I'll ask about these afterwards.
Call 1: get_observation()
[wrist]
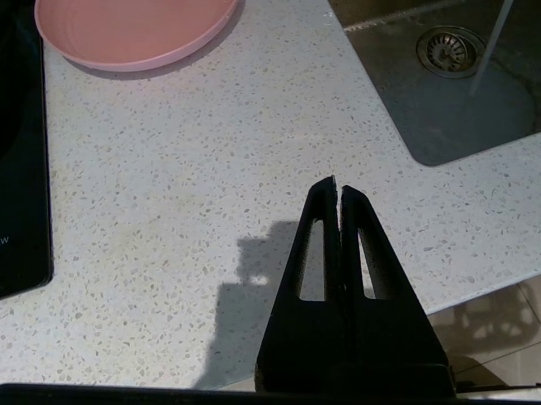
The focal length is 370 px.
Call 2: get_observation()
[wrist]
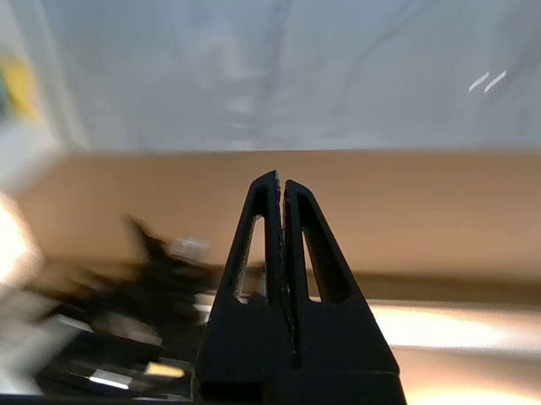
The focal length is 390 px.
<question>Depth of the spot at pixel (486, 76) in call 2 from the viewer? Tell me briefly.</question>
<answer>Approximately 615 mm.</answer>
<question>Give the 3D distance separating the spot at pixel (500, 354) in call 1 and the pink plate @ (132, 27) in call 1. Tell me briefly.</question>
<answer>Roughly 1105 mm in a straight line.</answer>
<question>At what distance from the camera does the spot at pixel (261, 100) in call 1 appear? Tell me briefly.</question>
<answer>328 mm, roughly.</answer>
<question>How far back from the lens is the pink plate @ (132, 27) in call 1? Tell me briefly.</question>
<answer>I'd estimate 379 mm.</answer>
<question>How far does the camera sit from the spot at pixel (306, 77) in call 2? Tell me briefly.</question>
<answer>About 665 mm from the camera.</answer>
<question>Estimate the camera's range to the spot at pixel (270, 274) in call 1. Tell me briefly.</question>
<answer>Roughly 266 mm.</answer>
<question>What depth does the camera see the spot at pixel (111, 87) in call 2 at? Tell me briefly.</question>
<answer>It's 722 mm away.</answer>
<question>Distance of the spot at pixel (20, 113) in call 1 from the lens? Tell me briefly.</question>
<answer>It's 344 mm away.</answer>
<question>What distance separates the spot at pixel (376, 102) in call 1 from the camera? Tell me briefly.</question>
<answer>The spot at pixel (376, 102) in call 1 sits about 315 mm away.</answer>
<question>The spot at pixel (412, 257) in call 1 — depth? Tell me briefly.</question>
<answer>The spot at pixel (412, 257) in call 1 sits about 257 mm away.</answer>
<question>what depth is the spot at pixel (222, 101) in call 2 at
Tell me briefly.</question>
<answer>The camera is 706 mm from the spot at pixel (222, 101) in call 2.</answer>
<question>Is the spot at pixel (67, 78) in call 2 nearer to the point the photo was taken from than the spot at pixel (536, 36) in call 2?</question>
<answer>no</answer>
